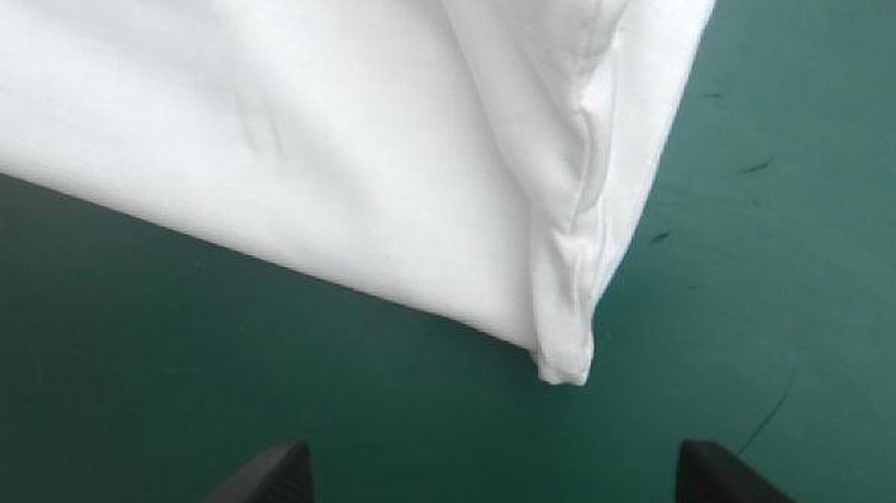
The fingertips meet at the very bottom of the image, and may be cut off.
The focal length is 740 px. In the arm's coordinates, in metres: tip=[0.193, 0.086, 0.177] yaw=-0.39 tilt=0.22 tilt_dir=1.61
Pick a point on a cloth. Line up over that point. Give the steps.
Cloth: pixel (436, 143)
Where the gripper would land: (514, 349)
Gap right in the image ~ -0.025 m
Gap up in the image ~ 0.061 m
Image right, in the arm's axes = (cos(yaw), sin(yaw)) = (cos(-0.39), sin(-0.39)) = (0.925, -0.380)
Image up, in the arm's axes = (-sin(yaw), cos(yaw)) = (0.380, 0.925)
Move = gap right * image right + gap up * image up = -0.025 * (0.925, -0.380) + 0.061 * (0.380, 0.925) = (0.000, 0.066) m
New position = tip + move = (0.193, 0.086) + (0.000, 0.066) = (0.193, 0.152) m
Distance to move = sqrt(0.000**2 + 0.066**2) = 0.066 m
Lined up before the move (within 0.02 m)? 0.066 >= 0.02, so no
